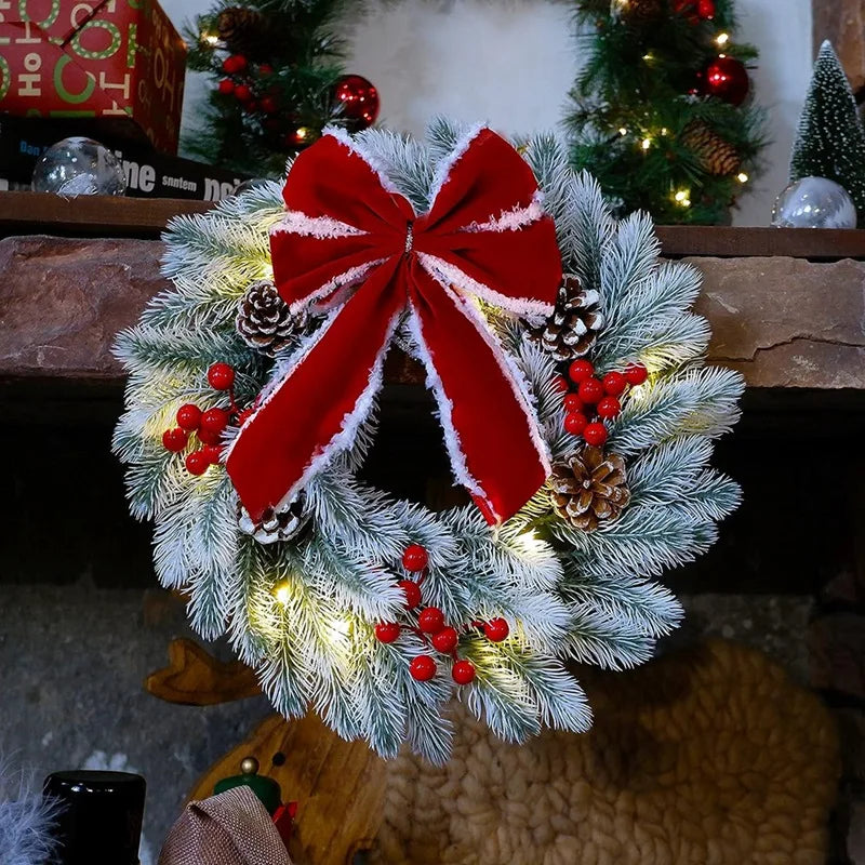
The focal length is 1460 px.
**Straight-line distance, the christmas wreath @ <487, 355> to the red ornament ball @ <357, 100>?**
374 millimetres

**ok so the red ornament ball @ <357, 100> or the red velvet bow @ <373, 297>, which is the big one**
The red velvet bow

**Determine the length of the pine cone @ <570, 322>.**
47 millimetres

